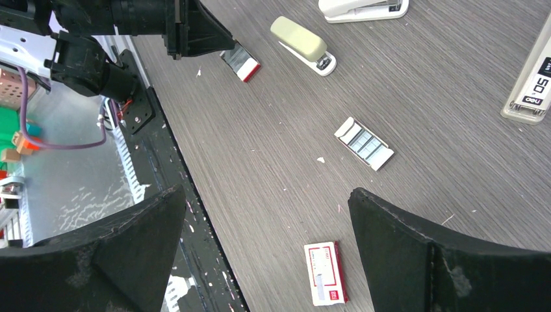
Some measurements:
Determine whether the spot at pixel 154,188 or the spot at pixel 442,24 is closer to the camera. the spot at pixel 442,24
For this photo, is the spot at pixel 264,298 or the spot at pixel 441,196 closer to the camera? the spot at pixel 441,196
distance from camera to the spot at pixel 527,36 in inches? 11.2 inches
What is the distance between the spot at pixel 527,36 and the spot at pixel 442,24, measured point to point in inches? 3.2 inches
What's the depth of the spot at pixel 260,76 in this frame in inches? 17.0 inches
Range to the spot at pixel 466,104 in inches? 11.8 inches
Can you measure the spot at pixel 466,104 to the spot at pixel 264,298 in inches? 13.0 inches
